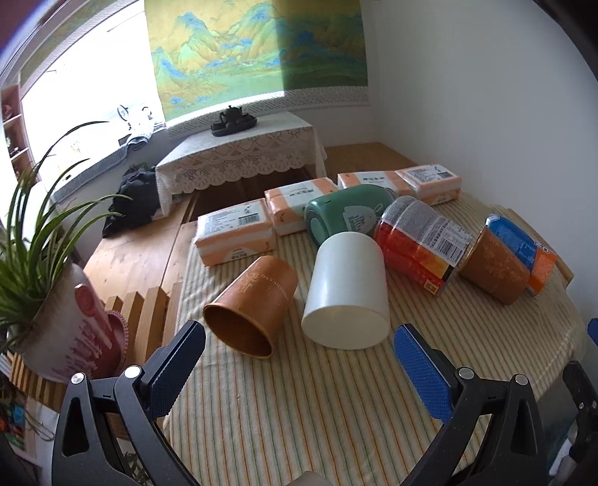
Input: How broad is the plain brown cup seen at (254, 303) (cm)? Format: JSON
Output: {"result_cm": 5.8}
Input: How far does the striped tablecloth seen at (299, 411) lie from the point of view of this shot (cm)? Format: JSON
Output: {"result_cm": 16.6}
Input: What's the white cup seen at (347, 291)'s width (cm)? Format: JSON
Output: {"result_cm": 6.6}
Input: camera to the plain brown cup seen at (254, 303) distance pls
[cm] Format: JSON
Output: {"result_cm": 18.0}
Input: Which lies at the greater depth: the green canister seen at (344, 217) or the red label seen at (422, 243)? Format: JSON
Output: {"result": "green canister"}
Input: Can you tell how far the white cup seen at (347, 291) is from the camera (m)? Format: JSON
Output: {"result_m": 0.168}
